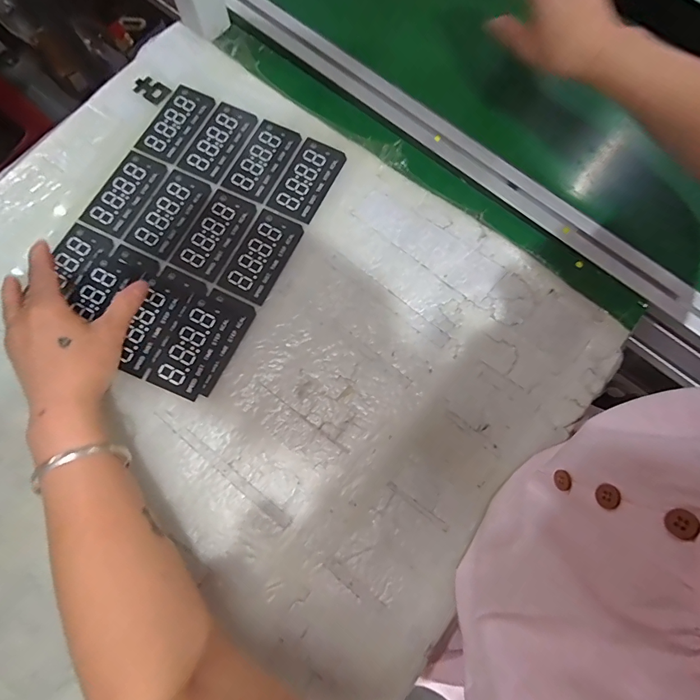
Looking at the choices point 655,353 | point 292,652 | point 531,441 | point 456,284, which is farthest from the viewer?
point 655,353

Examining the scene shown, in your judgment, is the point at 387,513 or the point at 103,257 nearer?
the point at 387,513

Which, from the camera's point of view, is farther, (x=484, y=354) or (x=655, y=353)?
(x=655, y=353)

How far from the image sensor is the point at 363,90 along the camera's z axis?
44.8 cm

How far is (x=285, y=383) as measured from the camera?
35.7cm

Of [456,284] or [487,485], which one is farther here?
[456,284]

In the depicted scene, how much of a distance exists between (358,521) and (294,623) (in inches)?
3.47

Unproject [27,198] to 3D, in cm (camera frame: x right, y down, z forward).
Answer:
(-32.4, -15.2, 40.0)

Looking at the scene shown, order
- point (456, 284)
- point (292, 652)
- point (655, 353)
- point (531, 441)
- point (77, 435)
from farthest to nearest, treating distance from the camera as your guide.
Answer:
1. point (655, 353)
2. point (456, 284)
3. point (531, 441)
4. point (292, 652)
5. point (77, 435)

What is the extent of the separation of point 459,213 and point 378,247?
0.091 m

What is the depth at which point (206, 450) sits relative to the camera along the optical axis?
341 millimetres

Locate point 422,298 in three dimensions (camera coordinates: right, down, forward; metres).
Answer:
(0.068, -0.049, 0.378)

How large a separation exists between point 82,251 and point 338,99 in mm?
314

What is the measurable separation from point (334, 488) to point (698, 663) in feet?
0.786

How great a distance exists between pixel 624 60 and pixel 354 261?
0.284 metres

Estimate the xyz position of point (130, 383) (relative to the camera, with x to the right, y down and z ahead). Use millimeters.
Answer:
(-193, 30, 351)

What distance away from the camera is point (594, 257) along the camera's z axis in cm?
40.2

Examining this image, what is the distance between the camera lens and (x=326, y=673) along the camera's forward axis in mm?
299

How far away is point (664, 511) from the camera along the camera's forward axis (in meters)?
0.166

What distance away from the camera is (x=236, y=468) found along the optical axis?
33.8 cm

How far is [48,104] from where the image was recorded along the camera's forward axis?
4.552ft

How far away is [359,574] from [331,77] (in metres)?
0.511

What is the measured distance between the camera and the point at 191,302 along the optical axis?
372mm
